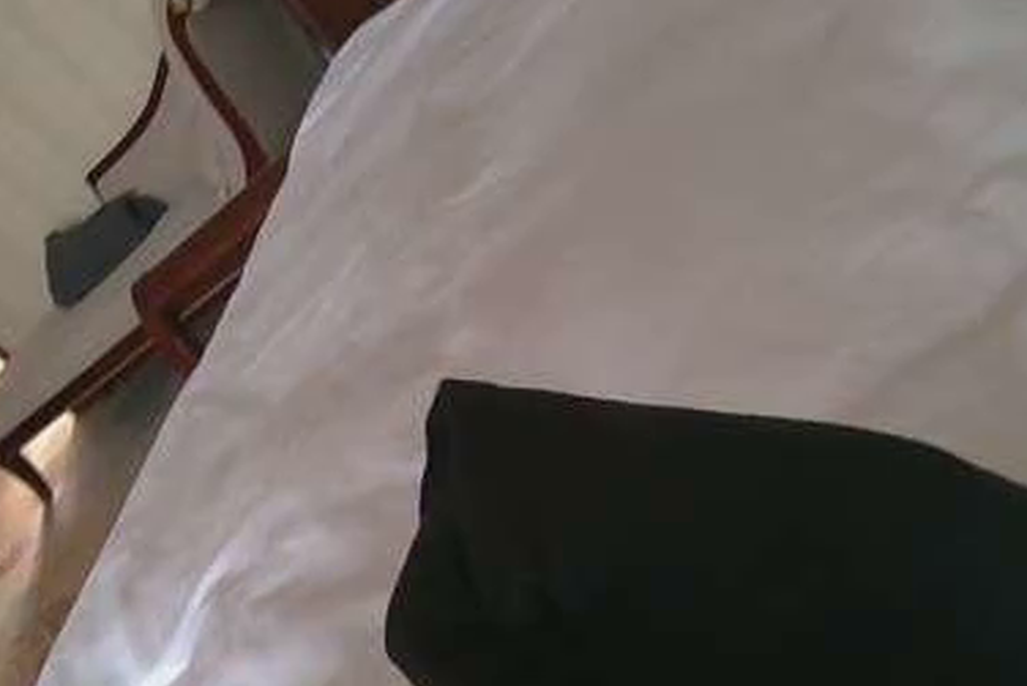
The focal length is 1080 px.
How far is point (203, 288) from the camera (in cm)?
175.3
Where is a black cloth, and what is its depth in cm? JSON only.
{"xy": [850, 602], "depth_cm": 22.8}
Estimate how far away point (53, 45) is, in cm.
344.0
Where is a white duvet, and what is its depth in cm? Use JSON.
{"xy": [971, 138], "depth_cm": 41.7}
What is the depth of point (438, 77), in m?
1.014
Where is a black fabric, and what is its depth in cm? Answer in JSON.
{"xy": [91, 247], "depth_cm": 354.5}
